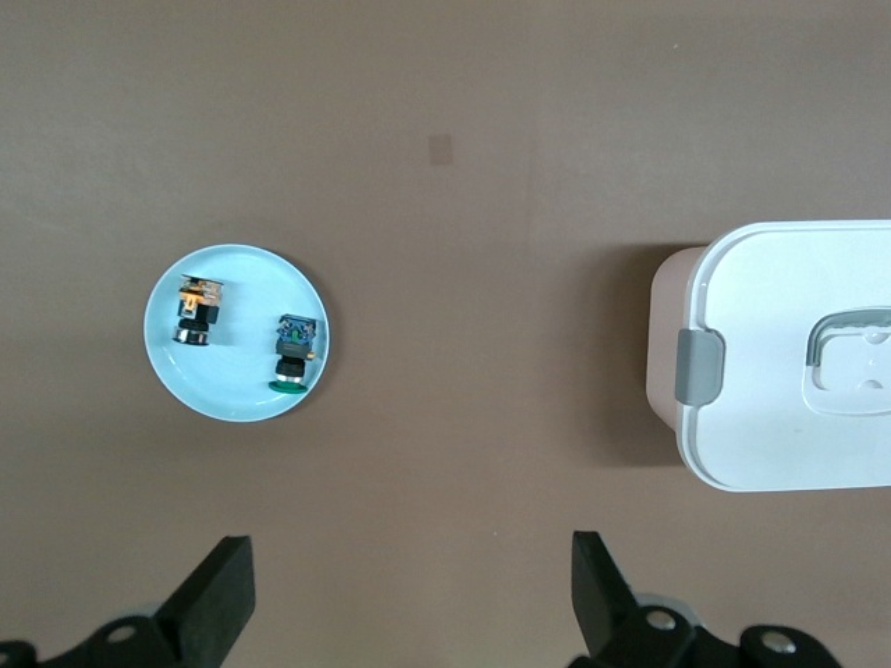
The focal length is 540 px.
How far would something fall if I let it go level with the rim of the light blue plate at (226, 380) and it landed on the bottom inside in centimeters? 1.6
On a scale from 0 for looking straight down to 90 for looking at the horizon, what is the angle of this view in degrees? 10
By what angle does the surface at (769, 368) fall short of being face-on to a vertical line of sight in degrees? 0
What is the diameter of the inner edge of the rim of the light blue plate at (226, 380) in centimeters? 17.1
